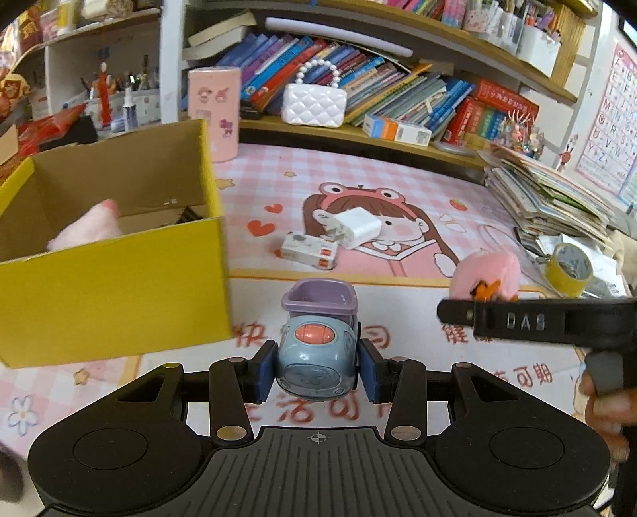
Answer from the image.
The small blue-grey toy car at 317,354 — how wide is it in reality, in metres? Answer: Around 0.034 m across.
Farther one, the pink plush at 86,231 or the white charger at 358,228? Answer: The white charger, it's more distant.
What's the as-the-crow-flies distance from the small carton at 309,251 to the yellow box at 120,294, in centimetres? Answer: It's about 19.0 cm.
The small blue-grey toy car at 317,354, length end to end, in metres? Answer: Roughly 0.061 m at its longest.
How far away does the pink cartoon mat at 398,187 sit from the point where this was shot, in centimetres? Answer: Maybe 49.0 cm.
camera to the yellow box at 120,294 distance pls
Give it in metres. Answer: Roughly 0.154 m from the viewpoint.
